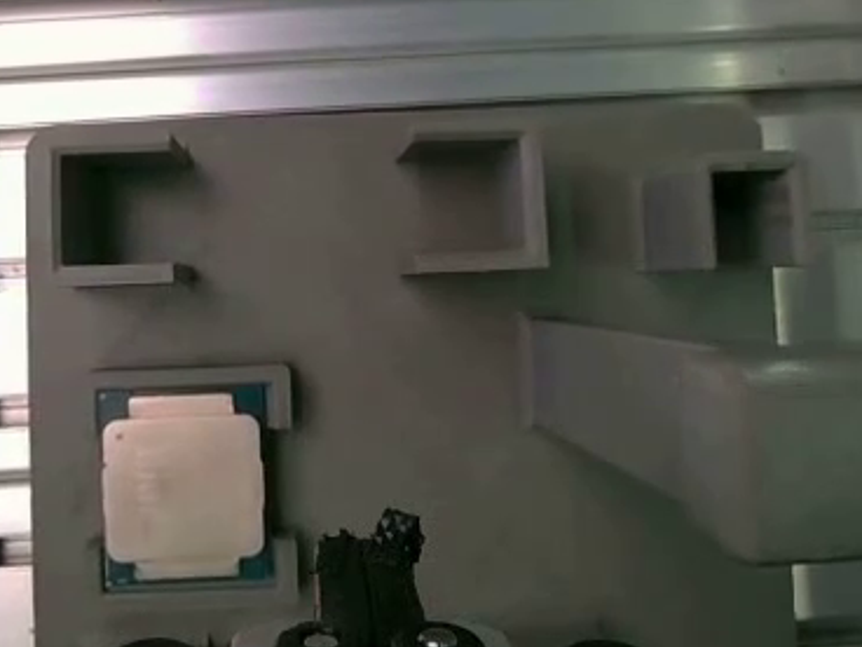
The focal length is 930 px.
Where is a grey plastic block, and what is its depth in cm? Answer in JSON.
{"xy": [783, 446], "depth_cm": 13.1}
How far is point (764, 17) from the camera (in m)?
0.285
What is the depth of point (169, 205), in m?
0.272
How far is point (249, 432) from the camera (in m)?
0.252
